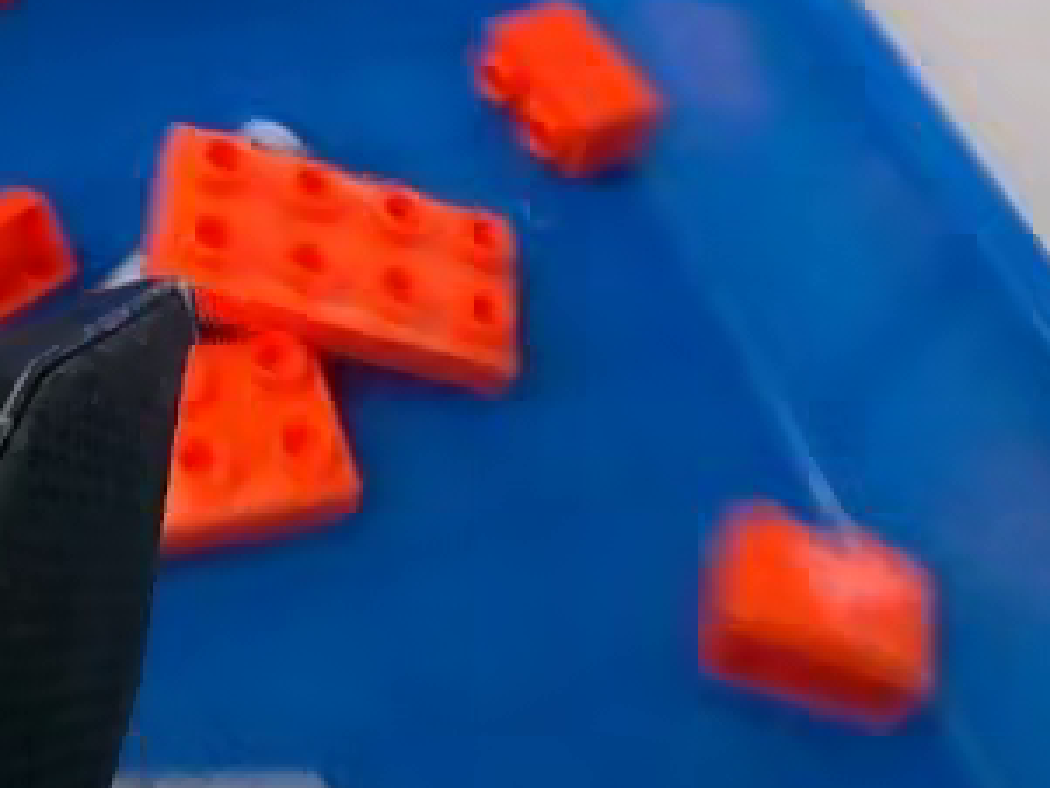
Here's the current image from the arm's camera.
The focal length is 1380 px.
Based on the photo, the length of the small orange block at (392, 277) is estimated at 6.0 cm.
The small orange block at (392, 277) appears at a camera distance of 22.2 cm.
